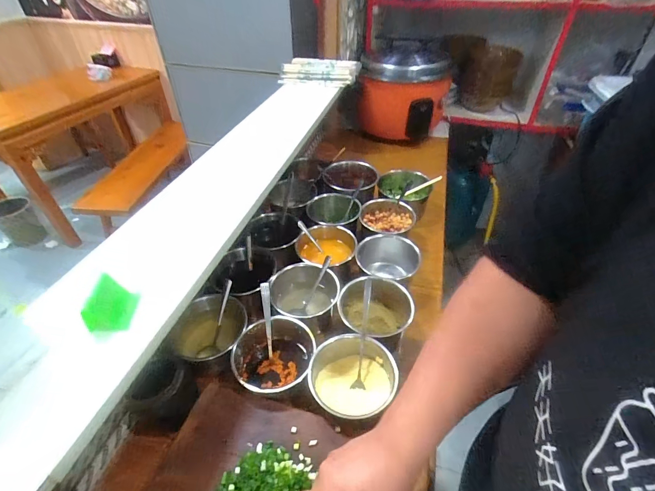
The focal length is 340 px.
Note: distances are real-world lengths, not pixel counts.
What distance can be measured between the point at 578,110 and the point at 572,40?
26.2cm

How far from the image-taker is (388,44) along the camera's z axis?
113.8 cm

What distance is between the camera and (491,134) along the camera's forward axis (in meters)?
1.590

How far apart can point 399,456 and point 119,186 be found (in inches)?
74.44

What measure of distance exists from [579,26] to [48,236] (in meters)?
2.605

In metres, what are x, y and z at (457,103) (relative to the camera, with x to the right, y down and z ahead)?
(0.504, -0.550, 1.331)

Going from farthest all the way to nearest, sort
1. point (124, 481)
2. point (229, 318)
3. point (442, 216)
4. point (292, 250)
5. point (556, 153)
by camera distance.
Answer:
point (556, 153) → point (442, 216) → point (292, 250) → point (229, 318) → point (124, 481)

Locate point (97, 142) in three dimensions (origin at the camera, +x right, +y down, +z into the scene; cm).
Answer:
(-153.2, -68.3, 228.3)

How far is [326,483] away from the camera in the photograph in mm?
351

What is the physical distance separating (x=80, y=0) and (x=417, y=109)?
196.6 centimetres

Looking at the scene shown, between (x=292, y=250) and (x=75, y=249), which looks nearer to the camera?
(x=292, y=250)

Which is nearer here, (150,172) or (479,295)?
(479,295)

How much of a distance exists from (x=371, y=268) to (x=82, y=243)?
6.051ft

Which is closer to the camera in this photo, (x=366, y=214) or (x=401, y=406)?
(x=401, y=406)

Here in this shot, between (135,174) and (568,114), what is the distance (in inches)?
77.92

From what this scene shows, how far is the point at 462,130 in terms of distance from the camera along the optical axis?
1540 millimetres

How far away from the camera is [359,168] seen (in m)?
0.959

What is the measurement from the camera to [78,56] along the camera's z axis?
2064 mm

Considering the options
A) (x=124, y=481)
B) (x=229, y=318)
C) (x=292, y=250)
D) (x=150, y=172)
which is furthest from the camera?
(x=150, y=172)

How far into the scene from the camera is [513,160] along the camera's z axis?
1516 millimetres

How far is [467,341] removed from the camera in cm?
35.1

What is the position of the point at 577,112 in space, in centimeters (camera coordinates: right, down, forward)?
(90.8, -48.4, 124.6)

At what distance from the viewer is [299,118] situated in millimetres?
1040
